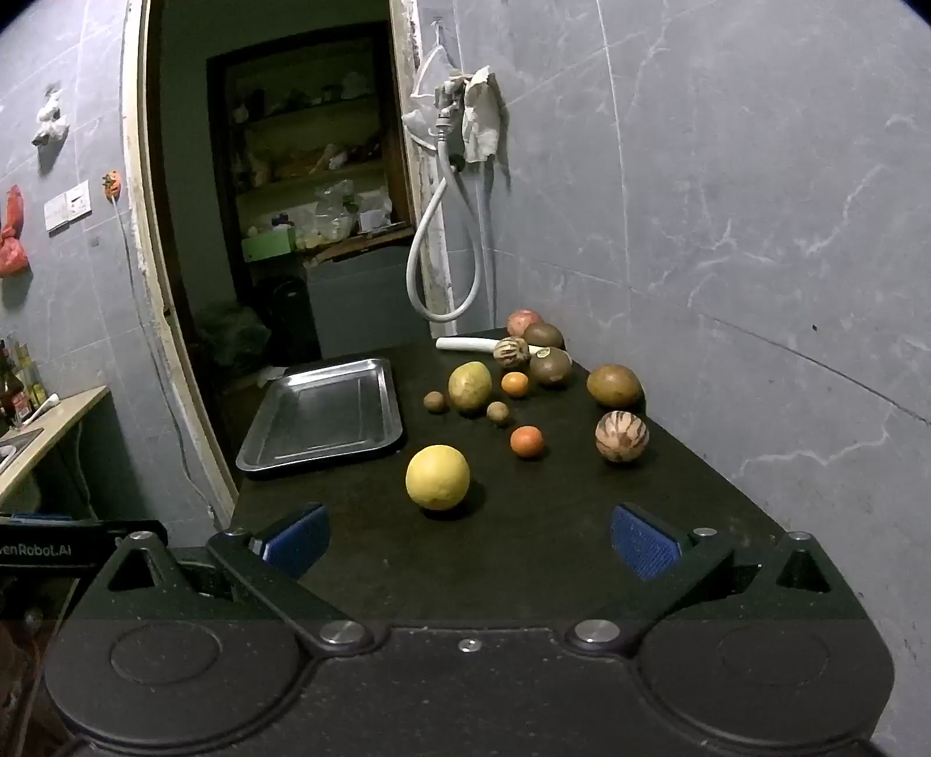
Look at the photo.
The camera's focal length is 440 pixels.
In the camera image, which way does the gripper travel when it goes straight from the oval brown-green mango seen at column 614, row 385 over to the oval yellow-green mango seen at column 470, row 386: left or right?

Left

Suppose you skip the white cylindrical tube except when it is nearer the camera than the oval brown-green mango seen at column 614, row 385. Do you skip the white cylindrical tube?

Yes

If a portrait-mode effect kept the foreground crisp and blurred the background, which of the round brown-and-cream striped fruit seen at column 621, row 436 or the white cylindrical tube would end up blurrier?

The white cylindrical tube

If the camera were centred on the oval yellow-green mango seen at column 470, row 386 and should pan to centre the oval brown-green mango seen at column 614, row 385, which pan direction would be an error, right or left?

Left

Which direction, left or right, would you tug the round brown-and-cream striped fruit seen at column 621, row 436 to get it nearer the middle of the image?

Left

